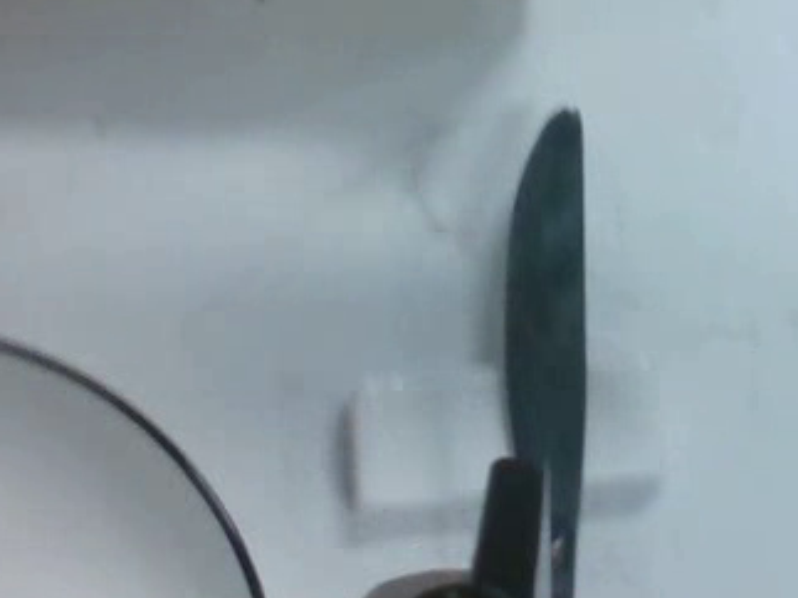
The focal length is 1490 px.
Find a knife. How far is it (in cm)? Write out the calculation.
Pixel: (547, 270)
Opposite edges: (505, 370), (586, 370)
Apparent span = 586 - 505 = 81 px
Physical span ≈ 1.8 cm
Distance from the camera = focal length * physical span / apparent span = 1490 * 1.8 / 81 = 33.1 cm
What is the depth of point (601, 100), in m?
0.379
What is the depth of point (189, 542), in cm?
32.9
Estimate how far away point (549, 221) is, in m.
0.341
